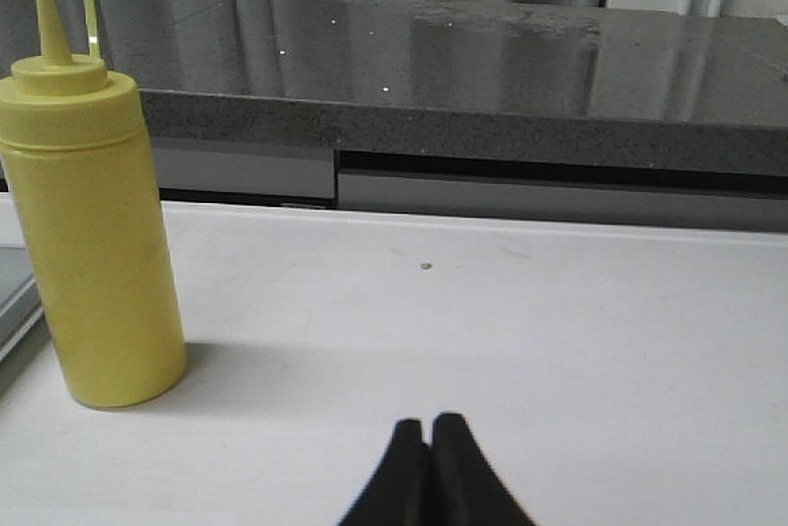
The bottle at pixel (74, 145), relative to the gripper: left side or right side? Left.
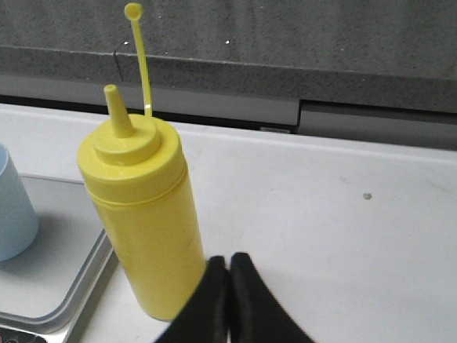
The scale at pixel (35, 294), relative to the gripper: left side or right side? Left.
